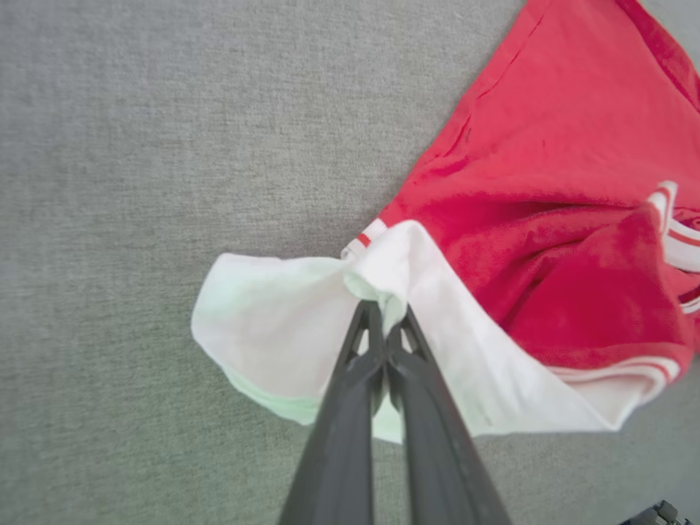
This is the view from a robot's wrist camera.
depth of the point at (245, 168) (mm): 145
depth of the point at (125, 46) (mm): 146
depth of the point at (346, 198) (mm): 150
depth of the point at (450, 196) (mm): 145
